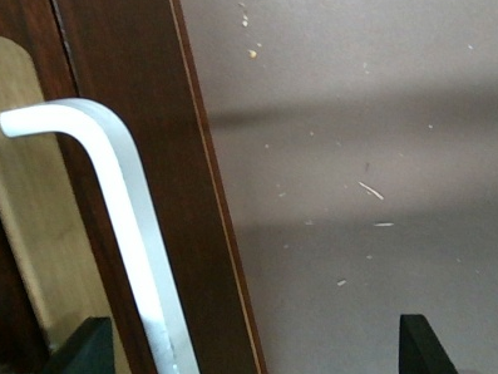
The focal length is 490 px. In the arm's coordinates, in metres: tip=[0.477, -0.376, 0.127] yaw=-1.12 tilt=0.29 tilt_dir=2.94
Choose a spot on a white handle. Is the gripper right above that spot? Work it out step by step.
White handle: at (139, 259)
Going straight down, the gripper lands at: (309, 185)
Error right in the image ≈ -0.030 m
Error up in the image ≈ 0.036 m (as if seen from straight overhead; perspective puts the point's pixel below the landing spot)
Image right, in the arm's axes = (cos(yaw), sin(yaw)) = (cos(-1.12), sin(-1.12)) = (0.436, -0.900)
Image up, in the arm's axes = (-sin(yaw), cos(yaw)) = (0.900, 0.436)
Move = error right × image right + error up × image up = -0.030 × (0.436, -0.900) + 0.036 × (0.900, 0.436) = (0.019, 0.043) m
Goal = tip + move = (0.477, -0.376) + (0.019, 0.043) = (0.496, -0.333) m
Distance to move = √(0.019² + 0.043²) = 0.047 m
Lined up (within 0.02 m)? 0.047 ≥ 0.02, so no
